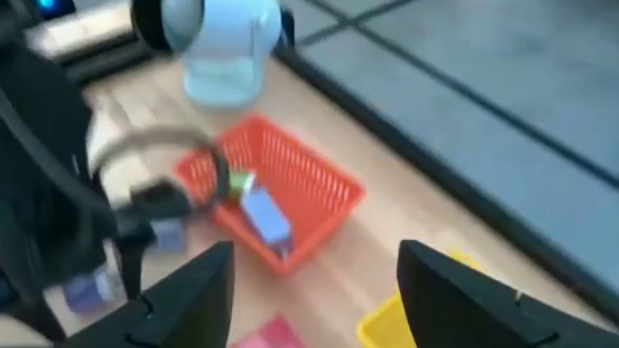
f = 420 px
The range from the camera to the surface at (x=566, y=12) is 248 centimeters.
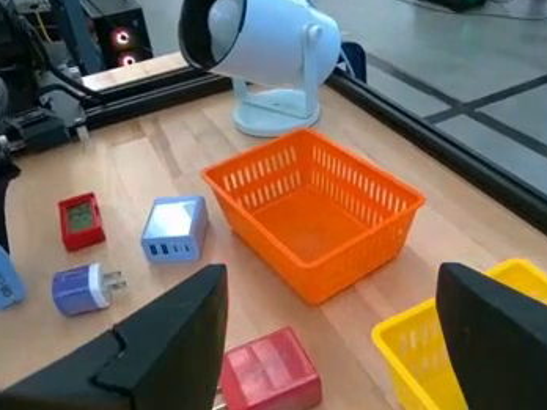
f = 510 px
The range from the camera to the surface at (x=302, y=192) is 48 centimeters.
